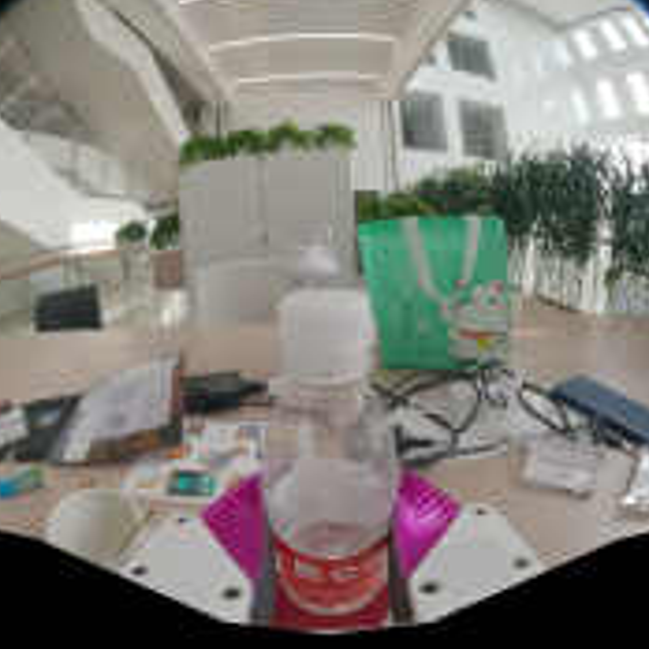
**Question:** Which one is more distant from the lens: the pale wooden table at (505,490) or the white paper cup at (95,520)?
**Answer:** The pale wooden table is further.

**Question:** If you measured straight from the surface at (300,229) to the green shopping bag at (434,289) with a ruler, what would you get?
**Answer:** Best guess: 2.38 m.

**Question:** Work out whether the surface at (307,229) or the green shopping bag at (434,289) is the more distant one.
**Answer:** The surface at (307,229) is farther.

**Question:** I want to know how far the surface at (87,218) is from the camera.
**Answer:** 3.43 m from the camera.

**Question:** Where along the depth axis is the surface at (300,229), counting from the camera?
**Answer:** Maybe 2.71 m.

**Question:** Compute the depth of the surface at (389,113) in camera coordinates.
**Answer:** Estimated at 5.27 m.

